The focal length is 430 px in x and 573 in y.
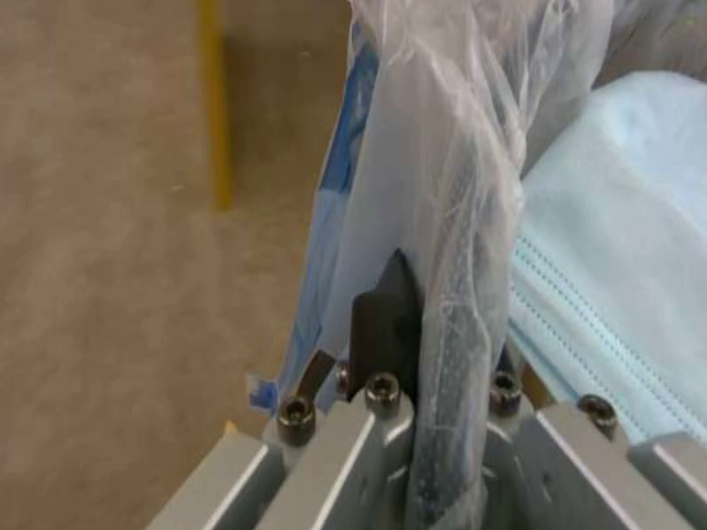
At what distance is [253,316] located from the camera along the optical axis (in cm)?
64.4

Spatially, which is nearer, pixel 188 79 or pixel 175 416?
pixel 175 416

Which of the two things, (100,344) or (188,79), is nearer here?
(100,344)

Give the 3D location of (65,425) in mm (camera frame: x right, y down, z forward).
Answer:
(-351, 147, 540)

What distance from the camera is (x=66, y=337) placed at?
0.59 meters

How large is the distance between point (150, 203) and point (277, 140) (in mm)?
230

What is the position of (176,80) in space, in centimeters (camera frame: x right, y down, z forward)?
(-33.4, -26.3, 85.3)

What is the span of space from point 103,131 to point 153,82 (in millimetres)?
124

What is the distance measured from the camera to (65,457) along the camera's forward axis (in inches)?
20.63

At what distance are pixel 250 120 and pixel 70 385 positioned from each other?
0.44 m

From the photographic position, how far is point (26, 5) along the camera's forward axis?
2.892ft

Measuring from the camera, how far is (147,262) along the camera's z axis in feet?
2.20

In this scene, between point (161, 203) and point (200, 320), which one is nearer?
point (200, 320)

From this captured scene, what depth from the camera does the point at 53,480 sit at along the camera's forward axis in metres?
0.51

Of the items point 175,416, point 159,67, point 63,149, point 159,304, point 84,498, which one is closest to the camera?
point 84,498

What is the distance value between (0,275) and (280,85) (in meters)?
0.51

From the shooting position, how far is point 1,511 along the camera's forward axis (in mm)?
485

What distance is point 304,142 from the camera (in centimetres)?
81.3

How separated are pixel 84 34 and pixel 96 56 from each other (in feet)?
0.18

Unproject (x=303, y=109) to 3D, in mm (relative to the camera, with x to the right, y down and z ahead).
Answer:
(-94, -225, 855)

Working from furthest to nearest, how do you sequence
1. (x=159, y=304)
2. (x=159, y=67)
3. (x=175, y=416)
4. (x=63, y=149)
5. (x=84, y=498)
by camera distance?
(x=159, y=67) → (x=63, y=149) → (x=159, y=304) → (x=175, y=416) → (x=84, y=498)

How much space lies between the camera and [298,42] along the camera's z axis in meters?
0.96

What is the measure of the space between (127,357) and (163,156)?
29.8cm
